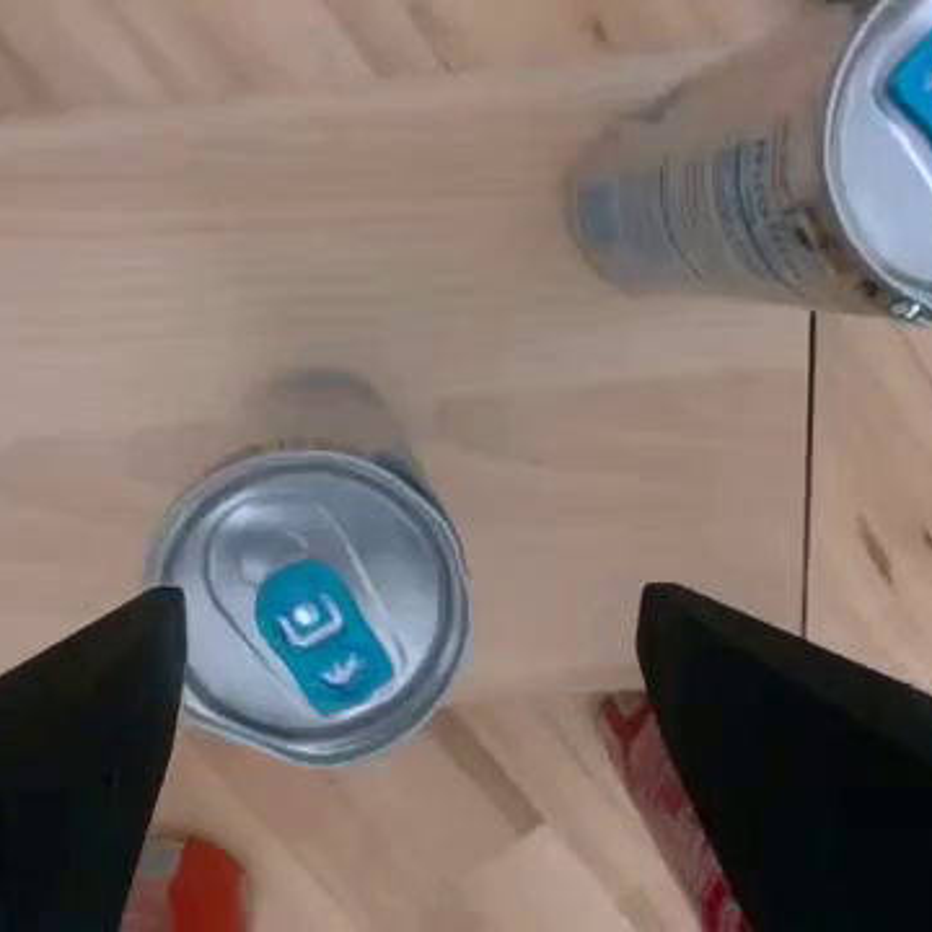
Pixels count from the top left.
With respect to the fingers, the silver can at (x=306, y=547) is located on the left.
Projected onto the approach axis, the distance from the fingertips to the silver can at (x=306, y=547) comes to 2.5 cm.
